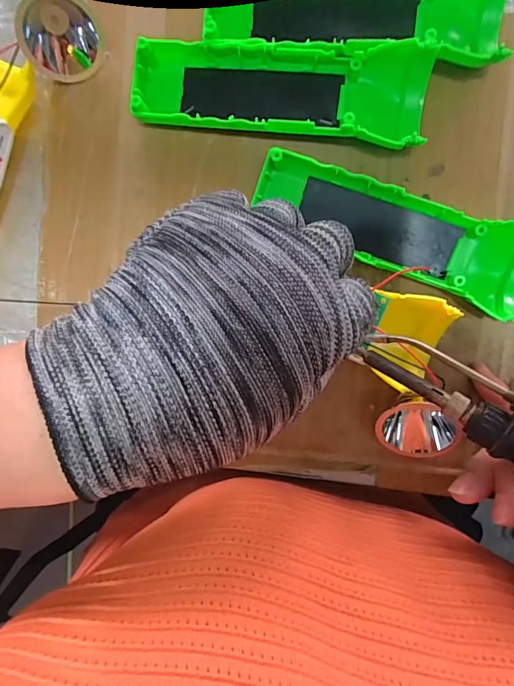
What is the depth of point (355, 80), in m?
0.211
